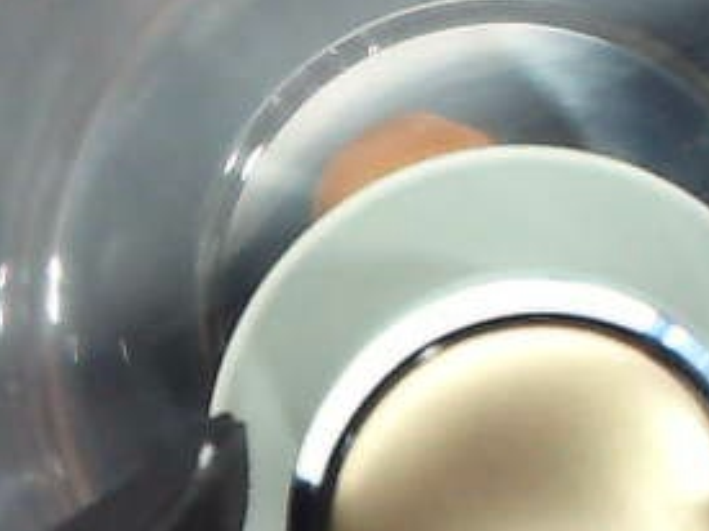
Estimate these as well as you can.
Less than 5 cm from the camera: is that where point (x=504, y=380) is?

No

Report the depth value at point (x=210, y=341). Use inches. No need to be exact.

Point (x=210, y=341) sits about 11 in away.

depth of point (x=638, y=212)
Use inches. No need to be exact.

Approximately 5 in.

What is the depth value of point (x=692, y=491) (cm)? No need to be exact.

Estimated at 11 cm.

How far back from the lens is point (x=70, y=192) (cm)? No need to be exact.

I'd estimate 24 cm.

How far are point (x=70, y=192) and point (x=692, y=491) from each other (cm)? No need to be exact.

Straight line: 16 cm.

